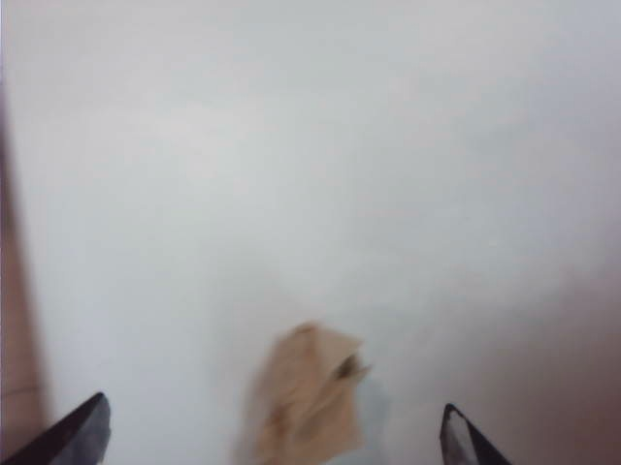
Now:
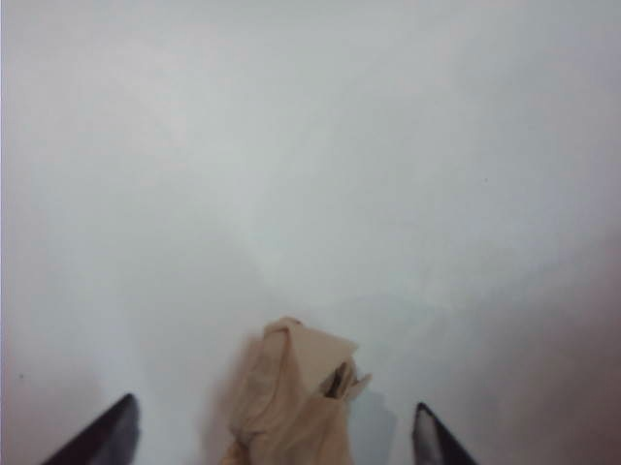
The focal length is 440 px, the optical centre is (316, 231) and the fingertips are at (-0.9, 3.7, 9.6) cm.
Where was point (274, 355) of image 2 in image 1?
[299, 348]
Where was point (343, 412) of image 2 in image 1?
[351, 390]
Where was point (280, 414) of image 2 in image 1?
[306, 390]
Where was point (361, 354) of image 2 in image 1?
[365, 348]
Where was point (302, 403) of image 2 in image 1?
[322, 382]
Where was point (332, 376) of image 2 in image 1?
[343, 364]
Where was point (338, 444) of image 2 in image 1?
[347, 414]
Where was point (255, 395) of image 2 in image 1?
[287, 377]
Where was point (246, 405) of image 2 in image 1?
[280, 385]
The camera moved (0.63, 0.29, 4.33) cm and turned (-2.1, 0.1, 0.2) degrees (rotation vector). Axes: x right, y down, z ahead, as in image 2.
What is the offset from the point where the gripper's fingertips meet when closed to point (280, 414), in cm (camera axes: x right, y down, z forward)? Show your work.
In image 1: (306, 390)
Lens distortion: small
Without the rotation = (306, 390) rotated by (2.1, -0.1, -0.2) degrees = (306, 372)
Shift in y = 372 − 414 = -42 px
Pixels from centre = 372 − 231 = 141 px
Depth = (focal length × move down − pixels from centre × move ahead) ÷ shift = (440 × 0.29 − 141 × 4.33) ÷ (-42) = (127.6 − 610.53) ÷ (-42) = -482.93 ÷ (-42) = 11.5 cm
Right of the camera = (x − centre x) × depth ÷ focal length = (280 − 316) × 11.5 ÷ 440 = -0.9 cm
Down from the camera = (y − centre y) × depth ÷ focal length = (414 − 231) × 11.5 ÷ 440 = 4.8 cm
Offset = (right, down, depth) − fingertips = (-0.9, 4.8, 11.5) − (-0.9, 3.7, 9.6) = (0.0, 1.1, 1.9) cm
Between the fingers? no
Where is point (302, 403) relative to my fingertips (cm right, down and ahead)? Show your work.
In image 1: (322, 382)
Lens distortion: small
Without the rotation = (322, 382) rotated by (2.1, -0.1, -0.2) degrees = (322, 364)
Shift in y = 364 − 403 = -39 px
Pixels from centre = 364 − 231 = 133 px
Depth = (focal length × move down − pixels from centre × move ahead) ÷ shift = (440 × 0.29 − 133 × 4.33) ÷ (-39) = (127.6 − 575.89) ÷ (-39) = -448.29 ÷ (-39) = 11.5 cm
Right of the camera = (x − centre x) × depth ÷ focal length = (302 − 316) × 11.5 ÷ 440 = -0.4 cm
Down from the camera = (y − centre y) × depth ÷ focal length = (403 − 231) × 11.5 ÷ 440 = 4.5 cm
Offset = (right, down, depth) − fingertips = (-0.4, 4.5, 11.5) − (-0.9, 3.7, 9.6) = (0.5, 0.8, 1.9) cm
Between the fingers? maybe
